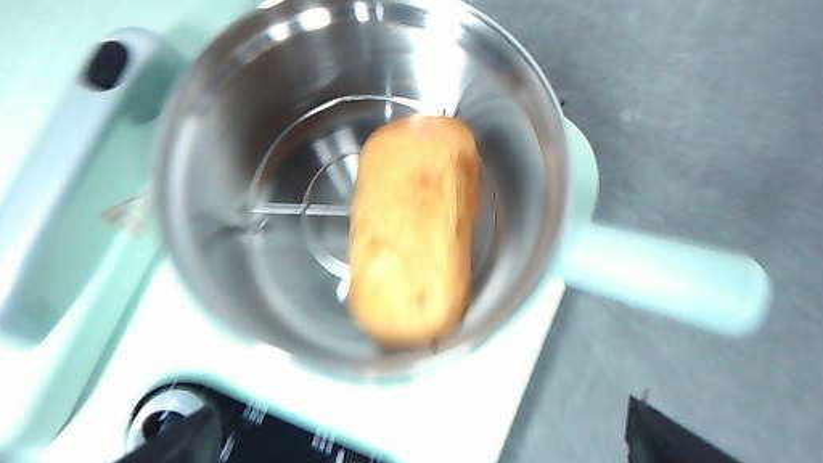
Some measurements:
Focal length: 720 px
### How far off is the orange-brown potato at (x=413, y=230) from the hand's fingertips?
The orange-brown potato at (x=413, y=230) is 14.7 centimetres away.

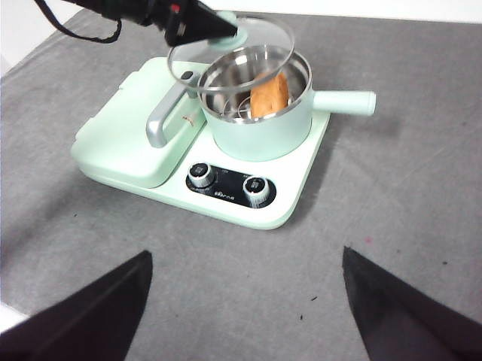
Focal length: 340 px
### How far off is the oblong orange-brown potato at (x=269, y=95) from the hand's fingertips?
The oblong orange-brown potato at (x=269, y=95) is 36.0 centimetres away.

